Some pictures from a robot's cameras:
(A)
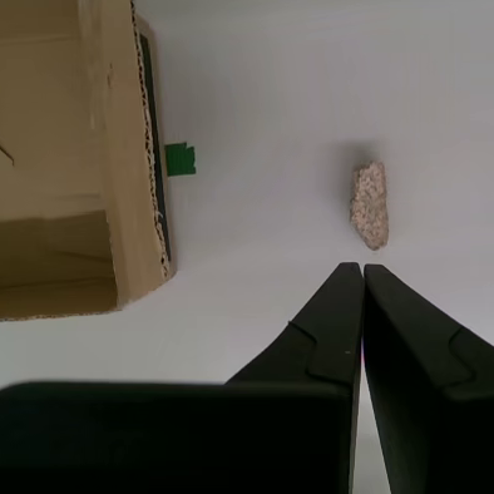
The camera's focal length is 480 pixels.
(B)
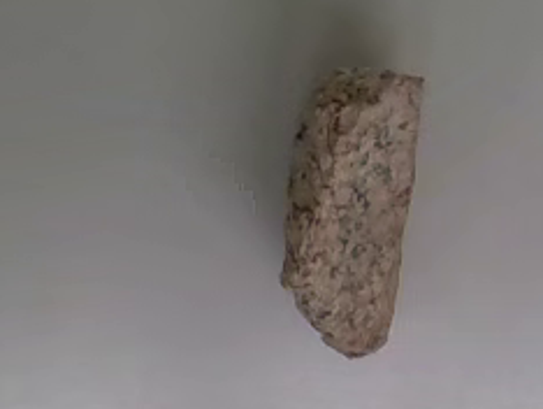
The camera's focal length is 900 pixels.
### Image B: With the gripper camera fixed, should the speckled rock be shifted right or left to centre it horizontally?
left

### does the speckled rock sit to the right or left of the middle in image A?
right

